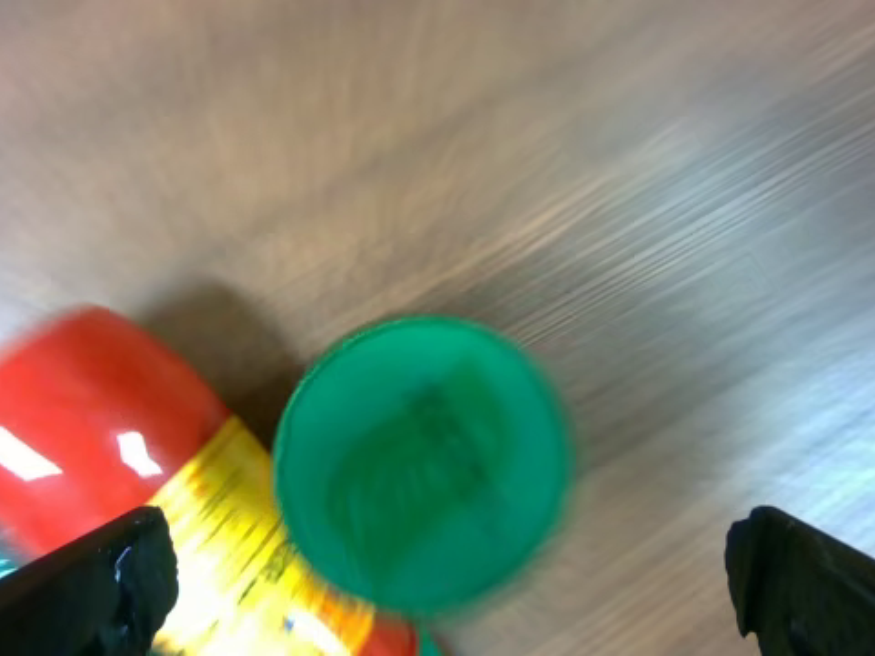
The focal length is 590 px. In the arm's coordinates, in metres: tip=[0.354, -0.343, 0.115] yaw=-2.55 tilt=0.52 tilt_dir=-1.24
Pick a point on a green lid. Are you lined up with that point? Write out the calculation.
Green lid: at (425, 452)
Where the gripper would land: (431, 485)
Gap right in the image ≈ -0.001 m
Gap up in the image ≈ 0.007 m
Image right, in the arm's axes = (cos(yaw), sin(yaw)) = (cos(-2.55), sin(-2.55)) = (-0.830, -0.558)
Image up, in the arm's axes = (-sin(yaw), cos(yaw)) = (0.558, -0.830)
Move = gap right × image right + gap up × image up = -0.001 × (-0.830, -0.558) + 0.007 × (0.558, -0.830) = (0.005, -0.005) m
Goal = tip + move = (0.354, -0.343) + (0.005, -0.005) = (0.359, -0.348) m
Length of the move = √(0.005² + (-0.005)²) = 0.007 m
Lined up (within 0.02 m)? 0.007 < 0.02, so yes
